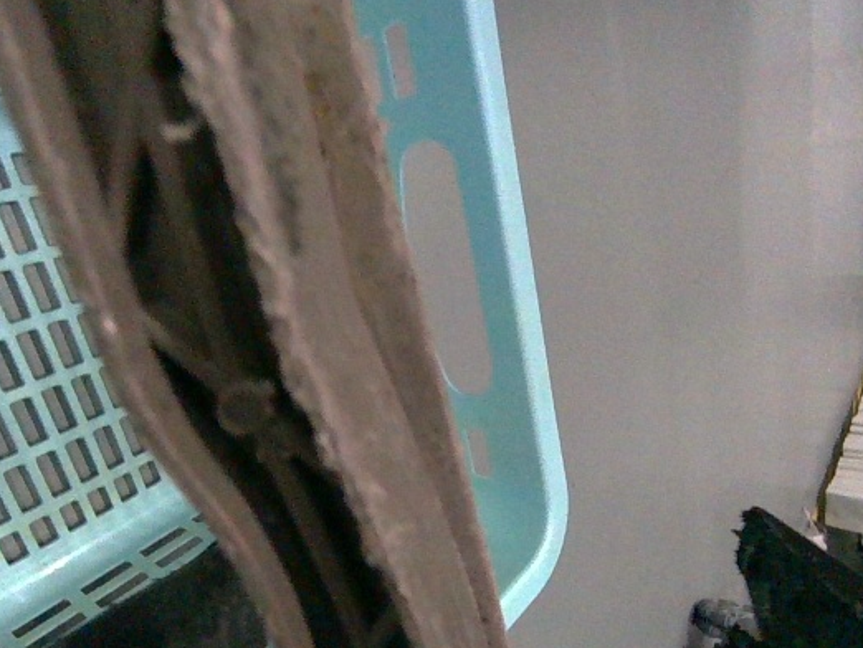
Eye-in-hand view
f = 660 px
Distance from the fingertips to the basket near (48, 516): 28.4 cm.
